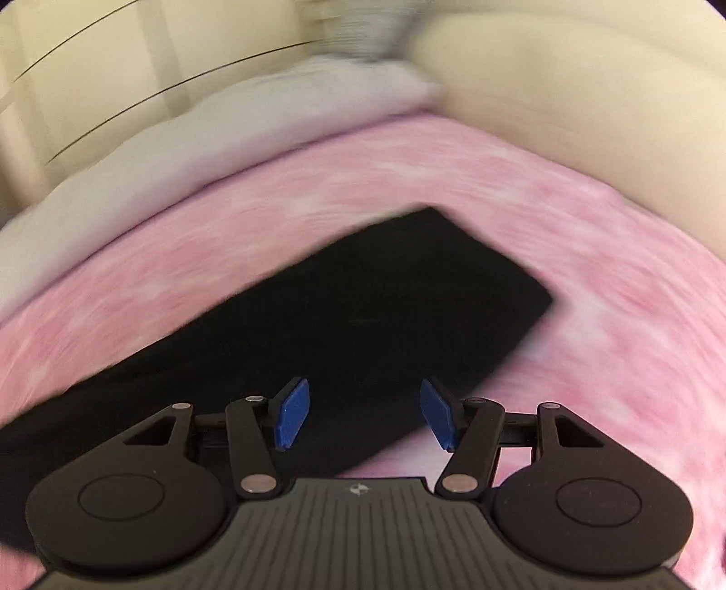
Input: Depth to the bedspread at (590, 272), please. (in mm) Tell me briefly.
Output: About 312 mm.
Input: how about the cream headboard at (567, 100), is it farther than 1000 mm from the camera
(yes/no)
Output: no
Input: Find the difference in distance from the camera, the spot at (137, 270) versus the spot at (71, 349). (in mm) Tell me briefly.
Output: About 105 mm further away.
Input: What's the z-distance of the spot at (233, 216) from the camera in mm? Tell me briefly.
Output: Estimated at 537 mm.
